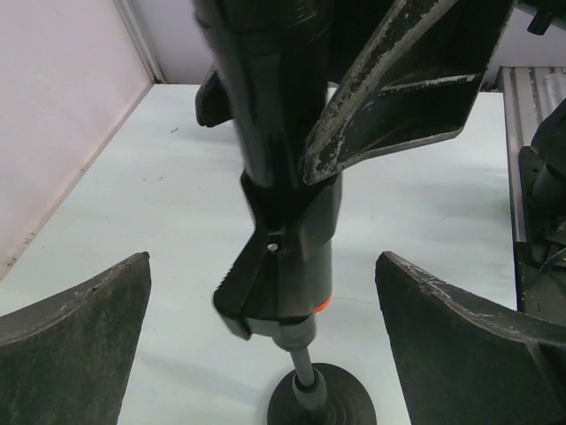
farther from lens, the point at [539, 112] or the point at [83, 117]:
the point at [83, 117]
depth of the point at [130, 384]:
43.9 centimeters
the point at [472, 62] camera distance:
13.9 centimeters
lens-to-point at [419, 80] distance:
13.5 centimeters
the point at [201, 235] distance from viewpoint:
56.4 centimeters
